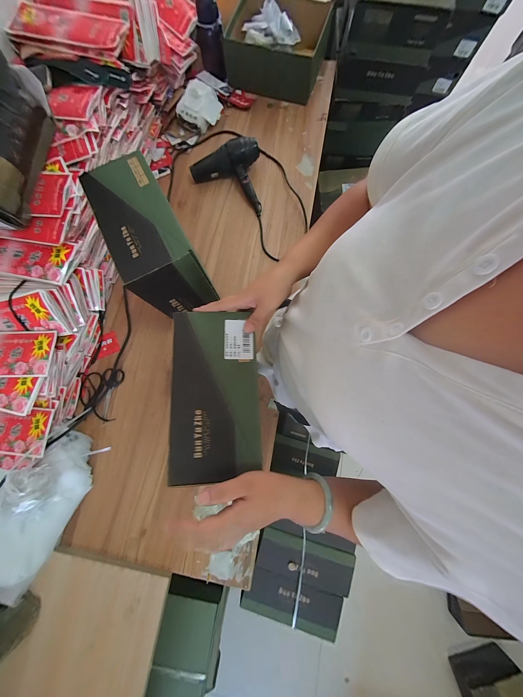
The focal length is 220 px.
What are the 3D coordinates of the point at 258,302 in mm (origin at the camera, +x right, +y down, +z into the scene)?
(-5, -73, 354)

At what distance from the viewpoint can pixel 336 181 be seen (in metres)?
1.210

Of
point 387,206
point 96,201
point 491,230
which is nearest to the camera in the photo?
point 491,230

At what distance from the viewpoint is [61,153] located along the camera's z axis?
568mm

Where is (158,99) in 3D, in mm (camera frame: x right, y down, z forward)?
(-356, -861, 775)

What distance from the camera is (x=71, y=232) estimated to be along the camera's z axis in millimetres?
573

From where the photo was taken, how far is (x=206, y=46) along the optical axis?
31.49 inches

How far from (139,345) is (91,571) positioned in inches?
23.06

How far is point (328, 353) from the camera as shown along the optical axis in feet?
0.801

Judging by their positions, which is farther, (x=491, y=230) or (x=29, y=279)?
(x=29, y=279)

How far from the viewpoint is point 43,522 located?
0.559 metres

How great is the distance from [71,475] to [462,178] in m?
0.887

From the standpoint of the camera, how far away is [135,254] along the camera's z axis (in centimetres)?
38.6

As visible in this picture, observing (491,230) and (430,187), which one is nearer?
(491,230)

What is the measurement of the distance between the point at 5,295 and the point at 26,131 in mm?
375

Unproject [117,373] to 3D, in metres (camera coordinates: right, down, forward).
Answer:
(-0.433, 0.075, 0.674)

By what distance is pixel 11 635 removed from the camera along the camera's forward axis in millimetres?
484

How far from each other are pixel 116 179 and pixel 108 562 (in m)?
0.882

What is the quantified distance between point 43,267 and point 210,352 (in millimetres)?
540

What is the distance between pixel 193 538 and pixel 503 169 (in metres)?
0.807

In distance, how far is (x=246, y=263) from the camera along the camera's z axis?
0.736 meters

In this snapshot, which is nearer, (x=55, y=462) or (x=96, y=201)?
(x=96, y=201)

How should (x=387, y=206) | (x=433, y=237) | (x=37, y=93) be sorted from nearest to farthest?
(x=433, y=237), (x=387, y=206), (x=37, y=93)
